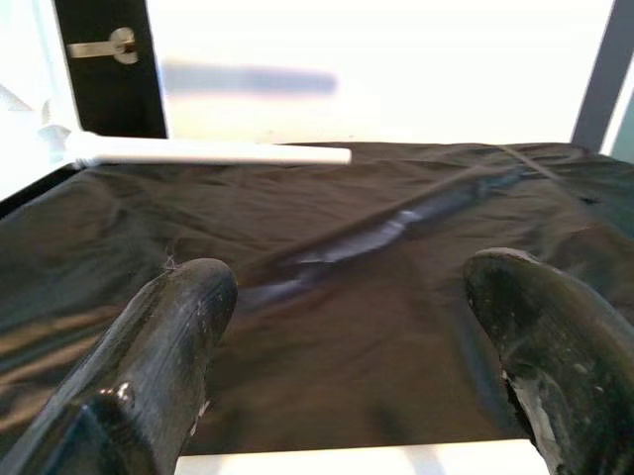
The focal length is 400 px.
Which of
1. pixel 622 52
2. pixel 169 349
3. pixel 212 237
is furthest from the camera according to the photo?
pixel 622 52

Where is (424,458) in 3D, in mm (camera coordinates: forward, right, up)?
(169, 46, -96)

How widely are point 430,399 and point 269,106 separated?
631 mm

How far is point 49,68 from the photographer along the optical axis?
0.49 metres

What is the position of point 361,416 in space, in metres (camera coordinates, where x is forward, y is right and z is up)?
(0.189, 0.021, -0.087)

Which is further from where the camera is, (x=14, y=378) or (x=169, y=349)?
(x=14, y=378)

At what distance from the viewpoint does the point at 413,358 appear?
0.730 ft

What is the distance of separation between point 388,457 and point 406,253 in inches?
7.42

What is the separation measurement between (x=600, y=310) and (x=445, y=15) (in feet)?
2.44

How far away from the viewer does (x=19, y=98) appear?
43.6 cm

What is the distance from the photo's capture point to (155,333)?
6.5 centimetres

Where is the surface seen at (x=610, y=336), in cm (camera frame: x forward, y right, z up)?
(6.0, 4.5, -1.6)

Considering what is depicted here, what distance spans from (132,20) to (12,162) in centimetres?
37.7

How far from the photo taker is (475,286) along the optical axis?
0.10 m

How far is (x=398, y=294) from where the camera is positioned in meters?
0.28

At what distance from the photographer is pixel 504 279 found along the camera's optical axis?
83 mm

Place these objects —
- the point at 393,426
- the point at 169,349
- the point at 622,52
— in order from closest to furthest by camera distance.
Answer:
1. the point at 169,349
2. the point at 393,426
3. the point at 622,52

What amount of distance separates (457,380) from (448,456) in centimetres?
4.4

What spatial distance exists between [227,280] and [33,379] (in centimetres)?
18.0

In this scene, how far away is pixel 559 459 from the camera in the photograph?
68 millimetres

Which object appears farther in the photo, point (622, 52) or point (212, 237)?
point (622, 52)

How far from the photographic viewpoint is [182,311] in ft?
0.23

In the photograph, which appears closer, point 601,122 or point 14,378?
point 14,378
